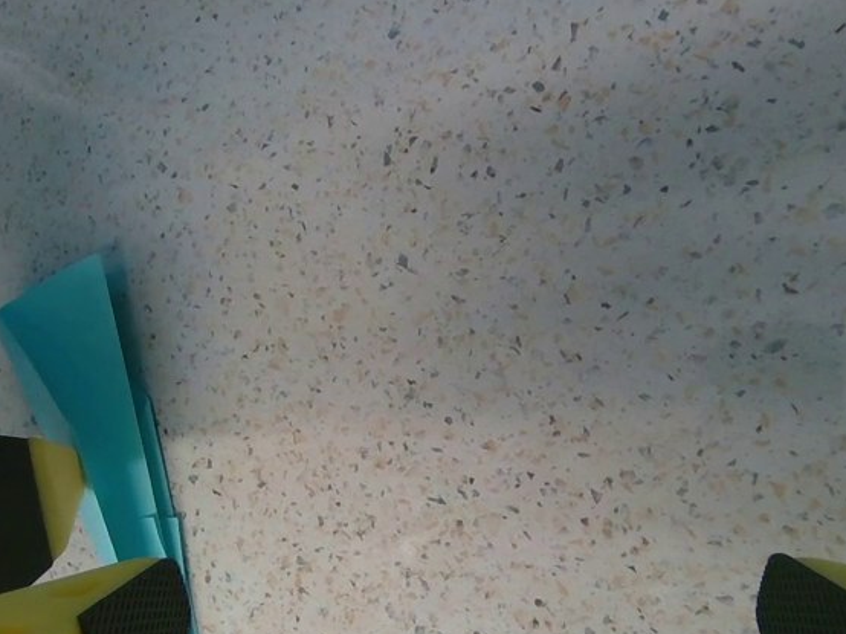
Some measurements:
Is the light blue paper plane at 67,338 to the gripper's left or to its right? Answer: left
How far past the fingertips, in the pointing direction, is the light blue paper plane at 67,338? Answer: about 5.5in
